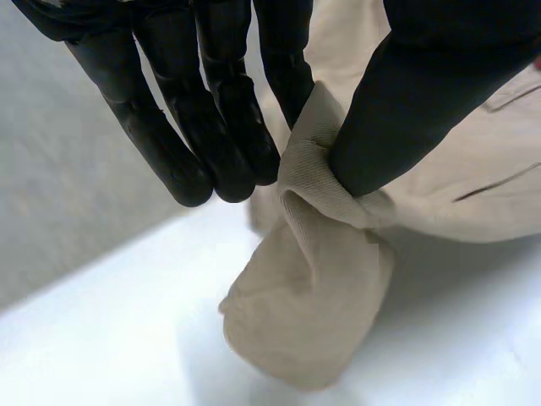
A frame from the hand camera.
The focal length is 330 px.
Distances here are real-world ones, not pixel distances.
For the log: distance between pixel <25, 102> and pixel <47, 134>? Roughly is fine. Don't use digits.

fifty-three millimetres

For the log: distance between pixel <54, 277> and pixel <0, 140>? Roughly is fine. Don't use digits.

two hundred forty-seven millimetres

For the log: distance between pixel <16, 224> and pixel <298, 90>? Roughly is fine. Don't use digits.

six hundred millimetres

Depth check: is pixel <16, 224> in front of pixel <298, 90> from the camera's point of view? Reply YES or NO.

NO

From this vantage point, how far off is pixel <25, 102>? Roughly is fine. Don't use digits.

five hundred seventeen millimetres

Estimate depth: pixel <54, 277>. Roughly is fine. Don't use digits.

five hundred ninety-three millimetres

